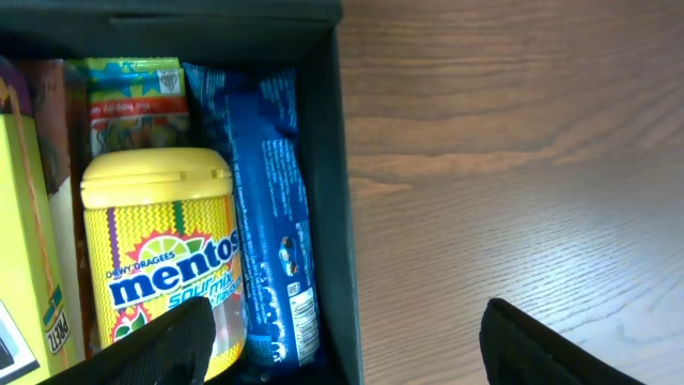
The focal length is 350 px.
Identify whether the blue packet at <243, 101> is left or right of the gripper in the image.
left

If the gripper moves 40 mm in the direction it points, is it still short of the blue packet at <243, 101>, or not?
yes

How far must I translate sideways so my jaws align with the yellow-green Pretz box at <36, 343>? I need it in mm. Positive means right.
-95

How far back from the lens is the yellow-green Pretz box at <36, 343>? I need it in mm.
107

